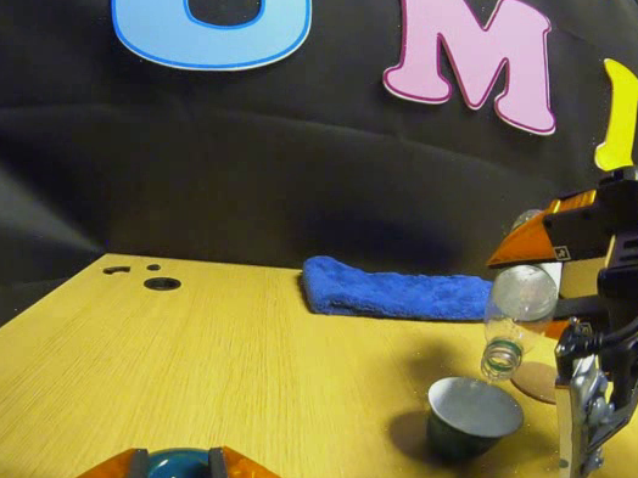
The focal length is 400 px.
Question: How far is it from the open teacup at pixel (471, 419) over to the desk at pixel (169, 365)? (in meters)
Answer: Estimated: 0.268 meters.

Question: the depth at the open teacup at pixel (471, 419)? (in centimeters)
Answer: Estimated at 25.7 centimeters.

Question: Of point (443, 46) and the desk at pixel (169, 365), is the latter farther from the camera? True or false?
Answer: False.

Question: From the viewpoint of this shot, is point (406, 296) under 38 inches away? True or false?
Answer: True.

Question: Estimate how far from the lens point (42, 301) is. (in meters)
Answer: Point (42, 301) sits about 0.397 meters away.

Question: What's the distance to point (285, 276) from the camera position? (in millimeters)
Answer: 635 millimeters from the camera.

